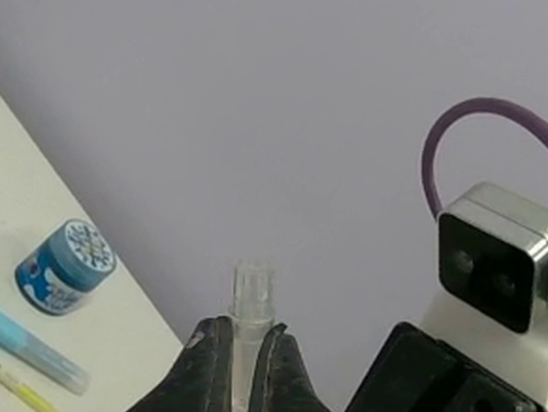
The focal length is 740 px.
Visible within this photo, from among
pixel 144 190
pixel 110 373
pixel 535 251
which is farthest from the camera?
pixel 144 190

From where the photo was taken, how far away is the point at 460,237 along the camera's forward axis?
9.93 inches

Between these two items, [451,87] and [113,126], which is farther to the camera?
[113,126]

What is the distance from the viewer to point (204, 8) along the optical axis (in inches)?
33.26

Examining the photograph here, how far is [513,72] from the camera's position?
2.463 ft

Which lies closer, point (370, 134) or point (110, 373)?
point (110, 373)

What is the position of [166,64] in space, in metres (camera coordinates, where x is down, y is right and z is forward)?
(-0.161, -0.123, 0.865)

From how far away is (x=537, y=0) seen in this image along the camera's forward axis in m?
0.737

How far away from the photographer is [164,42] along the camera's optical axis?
863 millimetres

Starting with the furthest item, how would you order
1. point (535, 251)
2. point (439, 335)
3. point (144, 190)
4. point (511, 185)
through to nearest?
point (144, 190)
point (511, 185)
point (439, 335)
point (535, 251)

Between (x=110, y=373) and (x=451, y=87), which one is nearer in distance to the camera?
(x=110, y=373)

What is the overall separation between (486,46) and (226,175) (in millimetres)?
313

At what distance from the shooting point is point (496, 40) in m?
0.753

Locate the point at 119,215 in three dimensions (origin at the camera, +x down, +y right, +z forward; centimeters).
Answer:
(1.2, -18.7, 90.1)

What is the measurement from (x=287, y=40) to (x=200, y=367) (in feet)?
2.412

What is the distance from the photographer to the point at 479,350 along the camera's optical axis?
0.848 feet

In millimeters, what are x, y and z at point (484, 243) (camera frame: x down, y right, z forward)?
(13, 70, 246)

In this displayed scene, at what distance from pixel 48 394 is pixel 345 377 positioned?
0.353m

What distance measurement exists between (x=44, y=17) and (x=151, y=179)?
23.5 cm

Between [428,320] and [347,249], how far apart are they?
1.816 feet

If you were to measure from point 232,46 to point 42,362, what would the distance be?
1.336ft

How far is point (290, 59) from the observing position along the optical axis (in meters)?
0.821

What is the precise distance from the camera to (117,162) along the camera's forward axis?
0.896 m
